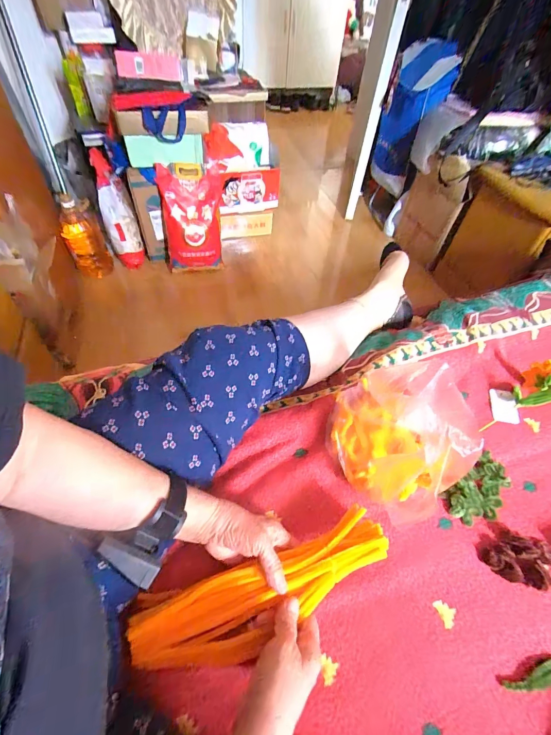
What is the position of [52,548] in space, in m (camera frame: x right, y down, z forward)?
(-0.218, 0.176, 0.326)

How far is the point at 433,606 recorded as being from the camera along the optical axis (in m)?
0.400

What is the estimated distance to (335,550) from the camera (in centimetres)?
38.5

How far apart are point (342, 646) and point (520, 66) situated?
62.88 inches

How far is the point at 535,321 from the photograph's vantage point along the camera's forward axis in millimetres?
657

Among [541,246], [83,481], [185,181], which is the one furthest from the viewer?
[185,181]

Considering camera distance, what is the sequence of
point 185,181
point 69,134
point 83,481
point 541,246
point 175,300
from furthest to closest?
point 69,134, point 175,300, point 185,181, point 541,246, point 83,481

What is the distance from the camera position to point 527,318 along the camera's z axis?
65.7 cm

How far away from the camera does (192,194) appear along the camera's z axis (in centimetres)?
147.9

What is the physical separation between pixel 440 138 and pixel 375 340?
3.814 feet

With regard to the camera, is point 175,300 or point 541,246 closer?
point 541,246

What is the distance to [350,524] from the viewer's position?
405mm

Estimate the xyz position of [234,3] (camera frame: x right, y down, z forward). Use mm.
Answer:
(-204, -1788, 1639)

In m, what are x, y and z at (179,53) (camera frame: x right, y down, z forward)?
(-0.554, -1.822, 1.936)

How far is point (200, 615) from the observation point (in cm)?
36.1

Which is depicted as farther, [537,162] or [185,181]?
[185,181]

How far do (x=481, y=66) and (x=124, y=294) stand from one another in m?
1.684

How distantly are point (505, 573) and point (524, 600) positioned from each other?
0.032m

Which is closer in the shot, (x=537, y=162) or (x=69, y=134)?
(x=537, y=162)

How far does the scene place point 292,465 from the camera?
0.490 meters

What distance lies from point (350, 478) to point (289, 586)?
16.1cm

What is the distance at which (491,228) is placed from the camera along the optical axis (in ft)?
4.150

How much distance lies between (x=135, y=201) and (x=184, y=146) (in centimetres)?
31.7
